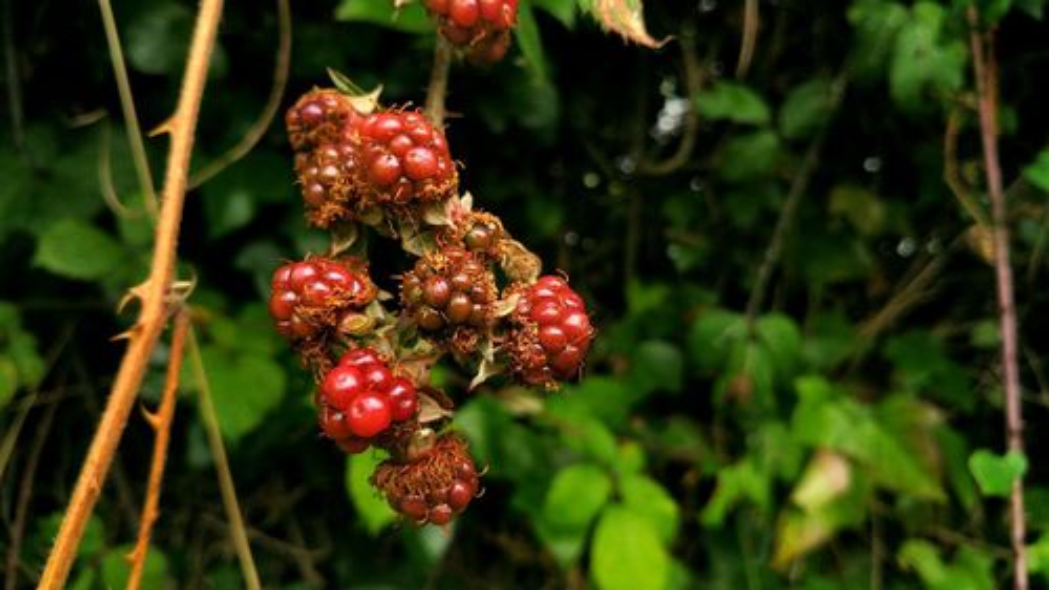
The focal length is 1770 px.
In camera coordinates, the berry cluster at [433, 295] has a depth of 0.238 metres.
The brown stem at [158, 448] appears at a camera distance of 0.243 metres.
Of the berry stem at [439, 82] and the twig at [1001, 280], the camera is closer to the berry stem.
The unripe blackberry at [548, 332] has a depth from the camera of 0.241 metres.
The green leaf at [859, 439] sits 0.398 metres from the camera.
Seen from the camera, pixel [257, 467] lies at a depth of 0.418 metres.
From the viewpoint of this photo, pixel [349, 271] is 0.244 metres away.
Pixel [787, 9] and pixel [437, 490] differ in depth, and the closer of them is pixel [437, 490].
